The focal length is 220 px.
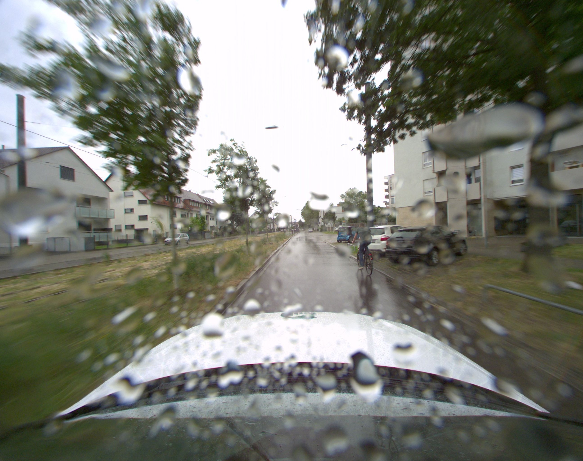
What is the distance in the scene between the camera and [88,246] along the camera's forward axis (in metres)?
20.4

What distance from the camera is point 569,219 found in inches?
684

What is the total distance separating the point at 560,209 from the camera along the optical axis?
15021 mm

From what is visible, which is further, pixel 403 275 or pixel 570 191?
pixel 570 191

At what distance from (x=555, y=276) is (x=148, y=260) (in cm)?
1613

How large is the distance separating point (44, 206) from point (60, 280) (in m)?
21.6

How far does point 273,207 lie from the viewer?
17.5 m

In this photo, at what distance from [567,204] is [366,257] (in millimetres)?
17755

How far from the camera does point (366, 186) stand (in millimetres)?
14886

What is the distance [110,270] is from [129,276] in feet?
7.54

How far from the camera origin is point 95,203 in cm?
2803

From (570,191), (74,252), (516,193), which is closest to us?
(570,191)

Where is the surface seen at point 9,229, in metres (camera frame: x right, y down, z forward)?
(-24.59, 0.04, 18.74)

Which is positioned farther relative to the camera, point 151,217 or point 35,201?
point 151,217

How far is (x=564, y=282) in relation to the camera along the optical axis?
4.03 m

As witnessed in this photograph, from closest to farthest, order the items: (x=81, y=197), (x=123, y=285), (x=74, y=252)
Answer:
(x=123, y=285) → (x=74, y=252) → (x=81, y=197)

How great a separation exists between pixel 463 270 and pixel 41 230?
33.0m

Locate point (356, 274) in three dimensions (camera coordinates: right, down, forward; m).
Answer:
(1.97, 1.44, 7.10)

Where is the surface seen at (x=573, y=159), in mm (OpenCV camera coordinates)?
(18325, -4548, 14404)

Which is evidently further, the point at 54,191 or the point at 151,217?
the point at 151,217

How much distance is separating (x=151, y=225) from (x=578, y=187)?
47208mm

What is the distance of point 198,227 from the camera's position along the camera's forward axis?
1613 inches

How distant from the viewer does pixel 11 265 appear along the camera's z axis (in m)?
12.4
